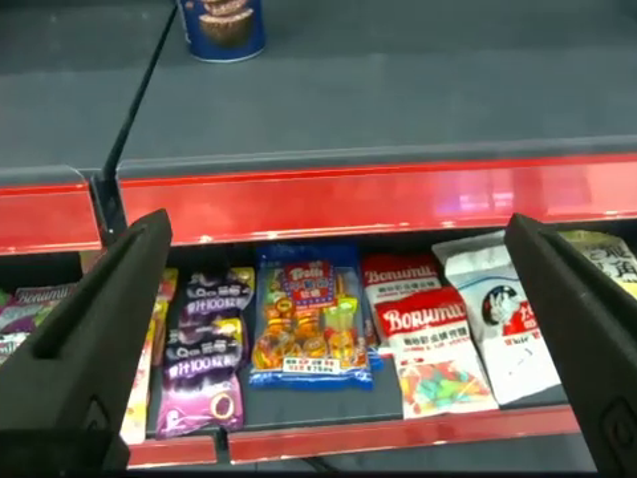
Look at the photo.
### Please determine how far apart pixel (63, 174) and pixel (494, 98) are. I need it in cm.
28.1cm

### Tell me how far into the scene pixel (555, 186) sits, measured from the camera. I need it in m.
0.265m

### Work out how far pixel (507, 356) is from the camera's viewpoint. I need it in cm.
59.2cm

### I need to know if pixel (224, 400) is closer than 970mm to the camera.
yes

